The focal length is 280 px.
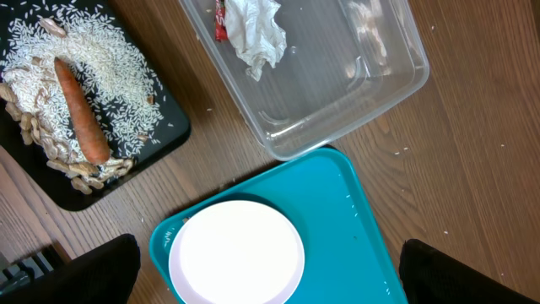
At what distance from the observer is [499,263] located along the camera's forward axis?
46.4 cm

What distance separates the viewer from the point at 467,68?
0.39 metres

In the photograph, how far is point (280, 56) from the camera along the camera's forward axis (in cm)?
30.8

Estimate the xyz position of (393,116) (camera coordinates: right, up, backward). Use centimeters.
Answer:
(17.5, 5.2, -39.0)

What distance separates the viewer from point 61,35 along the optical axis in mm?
307

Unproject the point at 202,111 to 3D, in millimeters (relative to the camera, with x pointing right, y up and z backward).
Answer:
(-89, 54, -352)

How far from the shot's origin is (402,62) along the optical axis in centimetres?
35.9

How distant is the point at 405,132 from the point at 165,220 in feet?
1.17

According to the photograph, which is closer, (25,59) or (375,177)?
(25,59)

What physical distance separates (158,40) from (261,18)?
133 millimetres

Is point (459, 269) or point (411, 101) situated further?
point (411, 101)

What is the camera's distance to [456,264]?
0.07m

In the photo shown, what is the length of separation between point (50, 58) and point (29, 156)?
4.66 inches

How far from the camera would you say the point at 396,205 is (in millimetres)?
418

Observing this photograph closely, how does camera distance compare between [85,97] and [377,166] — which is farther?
[377,166]

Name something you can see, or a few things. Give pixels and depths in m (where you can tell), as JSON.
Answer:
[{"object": "red wrapper", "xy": [221, 21], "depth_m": 0.309}, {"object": "clear tub", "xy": [371, 84]}, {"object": "black tray", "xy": [156, 143], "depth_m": 0.346}, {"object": "plate", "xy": [237, 254], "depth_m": 0.383}, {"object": "orange stick", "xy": [81, 114], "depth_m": 0.308}, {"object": "napkin", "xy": [257, 35], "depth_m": 0.298}]

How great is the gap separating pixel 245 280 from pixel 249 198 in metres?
0.12

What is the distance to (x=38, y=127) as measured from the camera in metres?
0.32
